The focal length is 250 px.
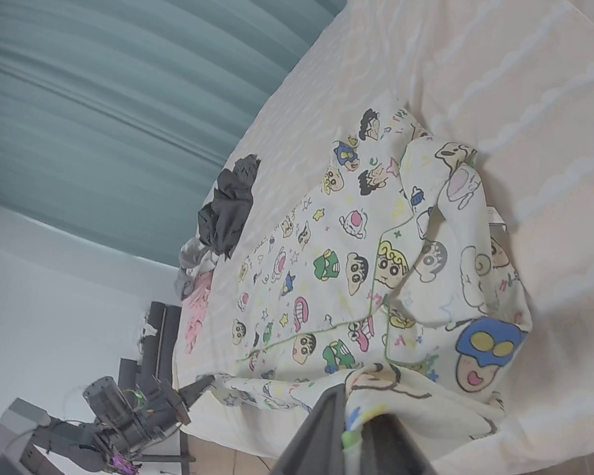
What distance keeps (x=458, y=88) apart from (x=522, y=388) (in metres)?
0.319

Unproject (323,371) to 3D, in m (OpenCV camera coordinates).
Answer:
(0.028, 0.160, 0.278)

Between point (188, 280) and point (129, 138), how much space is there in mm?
1431

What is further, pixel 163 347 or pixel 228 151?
pixel 163 347

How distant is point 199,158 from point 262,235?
1536 millimetres

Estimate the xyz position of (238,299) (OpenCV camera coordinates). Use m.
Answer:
(-0.137, 0.141, 0.576)

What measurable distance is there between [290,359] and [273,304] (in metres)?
0.133

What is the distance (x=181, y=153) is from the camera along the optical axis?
5.945 feet

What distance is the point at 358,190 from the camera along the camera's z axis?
33.7cm

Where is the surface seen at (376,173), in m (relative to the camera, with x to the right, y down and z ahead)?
(0.104, -0.087, 0.323)

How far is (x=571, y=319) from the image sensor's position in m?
0.102

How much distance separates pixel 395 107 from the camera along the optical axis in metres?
0.272

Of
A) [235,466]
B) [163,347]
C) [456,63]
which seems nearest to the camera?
[456,63]

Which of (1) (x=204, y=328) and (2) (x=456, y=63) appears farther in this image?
(1) (x=204, y=328)

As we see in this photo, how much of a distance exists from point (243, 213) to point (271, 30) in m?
1.181

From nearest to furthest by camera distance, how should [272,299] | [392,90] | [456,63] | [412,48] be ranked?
[456,63], [412,48], [392,90], [272,299]

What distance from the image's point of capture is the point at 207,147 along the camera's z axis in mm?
1804

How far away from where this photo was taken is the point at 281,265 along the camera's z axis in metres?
0.487

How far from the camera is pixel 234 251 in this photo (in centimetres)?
79.9

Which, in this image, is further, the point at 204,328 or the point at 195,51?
the point at 195,51

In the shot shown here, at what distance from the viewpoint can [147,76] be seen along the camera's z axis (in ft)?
4.449

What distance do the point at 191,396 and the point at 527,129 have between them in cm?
57.8

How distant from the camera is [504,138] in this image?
184 millimetres
